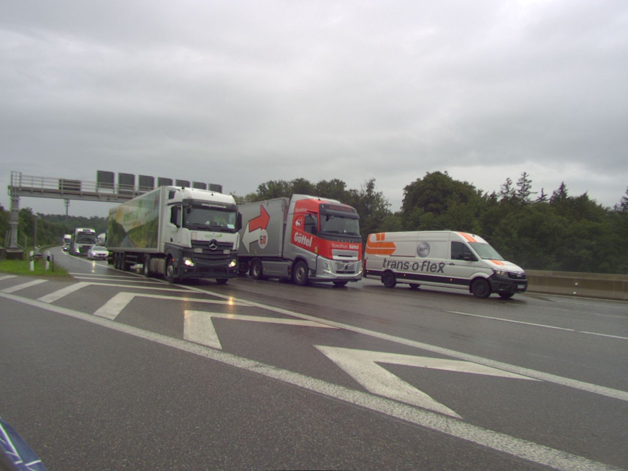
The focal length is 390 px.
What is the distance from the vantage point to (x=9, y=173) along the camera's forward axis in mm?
33040

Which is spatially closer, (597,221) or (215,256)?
(215,256)

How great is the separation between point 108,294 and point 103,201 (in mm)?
32051

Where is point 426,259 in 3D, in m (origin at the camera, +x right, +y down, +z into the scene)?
(4.69, 0.96, 16.37)

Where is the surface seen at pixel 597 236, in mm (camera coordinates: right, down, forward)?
(53214, 149, 73713)

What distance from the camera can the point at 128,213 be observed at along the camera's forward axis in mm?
21857

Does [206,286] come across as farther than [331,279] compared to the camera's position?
No

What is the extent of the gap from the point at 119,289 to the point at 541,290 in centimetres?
1837

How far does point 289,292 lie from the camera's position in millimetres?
12311

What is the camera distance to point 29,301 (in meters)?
9.01

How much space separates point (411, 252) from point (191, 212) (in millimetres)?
9784

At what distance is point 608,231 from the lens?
74.4m

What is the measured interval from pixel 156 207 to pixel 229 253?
4254 mm

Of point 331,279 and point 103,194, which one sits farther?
point 103,194

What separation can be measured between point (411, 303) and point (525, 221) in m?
67.3

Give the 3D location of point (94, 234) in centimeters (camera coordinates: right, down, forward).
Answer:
(-3157, -20, 5600)

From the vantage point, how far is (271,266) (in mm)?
18592

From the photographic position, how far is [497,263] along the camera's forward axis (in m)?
14.3

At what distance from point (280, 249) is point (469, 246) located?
26.9 feet

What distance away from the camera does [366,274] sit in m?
19.2

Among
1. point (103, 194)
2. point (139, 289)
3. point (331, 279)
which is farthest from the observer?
point (103, 194)

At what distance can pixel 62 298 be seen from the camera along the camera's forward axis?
372 inches

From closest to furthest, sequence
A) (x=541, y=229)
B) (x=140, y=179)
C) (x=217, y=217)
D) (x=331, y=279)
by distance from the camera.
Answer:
(x=217, y=217), (x=331, y=279), (x=140, y=179), (x=541, y=229)
